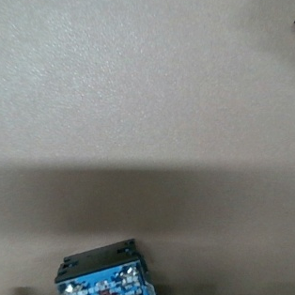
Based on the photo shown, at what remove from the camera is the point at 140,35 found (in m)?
0.158

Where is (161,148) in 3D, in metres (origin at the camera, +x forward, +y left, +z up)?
(0.162, -0.006, 0.000)

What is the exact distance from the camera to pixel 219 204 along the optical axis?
6.56 inches

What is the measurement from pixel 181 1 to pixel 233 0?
2.3 cm

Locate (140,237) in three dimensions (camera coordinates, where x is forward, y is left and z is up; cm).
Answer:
(16.3, 0.3, -4.1)

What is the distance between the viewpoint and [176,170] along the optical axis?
6.43 inches

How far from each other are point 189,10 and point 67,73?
0.192ft

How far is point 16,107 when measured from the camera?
153mm

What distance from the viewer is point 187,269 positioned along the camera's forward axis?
16.6cm

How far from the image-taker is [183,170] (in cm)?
16.4

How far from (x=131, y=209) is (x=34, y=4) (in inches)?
3.75

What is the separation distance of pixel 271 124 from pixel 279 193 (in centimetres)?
3.2

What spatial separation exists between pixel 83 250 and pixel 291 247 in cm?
9.8

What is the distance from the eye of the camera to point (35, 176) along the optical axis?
15.6 centimetres

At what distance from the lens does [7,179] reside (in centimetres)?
15.5

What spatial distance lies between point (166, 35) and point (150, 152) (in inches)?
2.00

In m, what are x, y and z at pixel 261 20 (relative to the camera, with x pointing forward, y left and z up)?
(0.164, -0.050, 0.056)

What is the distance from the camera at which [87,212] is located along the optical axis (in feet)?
0.523
